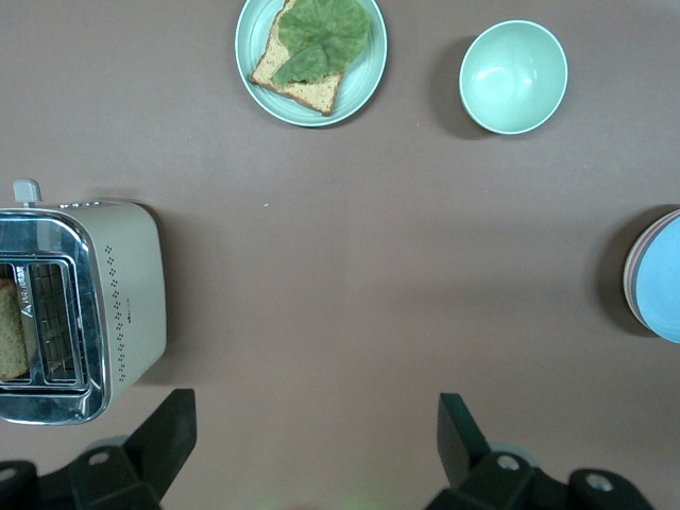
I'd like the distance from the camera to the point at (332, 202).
59.6 centimetres
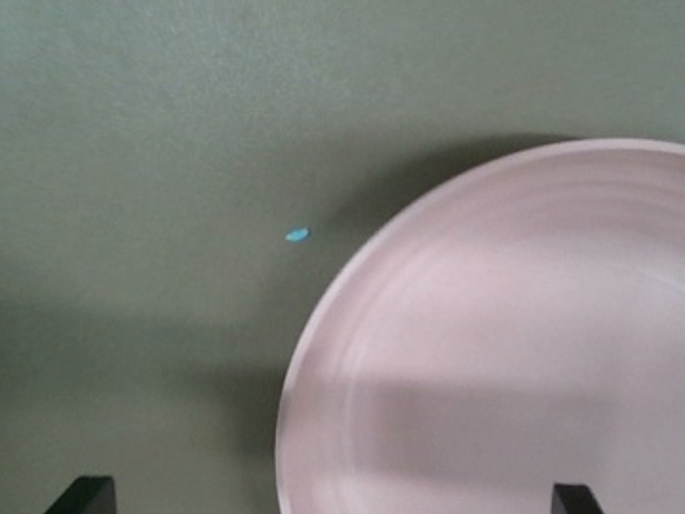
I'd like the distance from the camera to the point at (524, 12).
21.8 centimetres
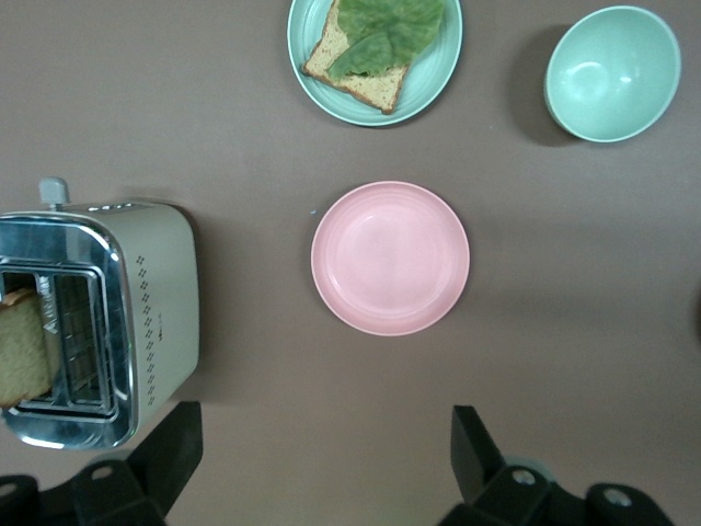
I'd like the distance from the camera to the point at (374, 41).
46.7 centimetres
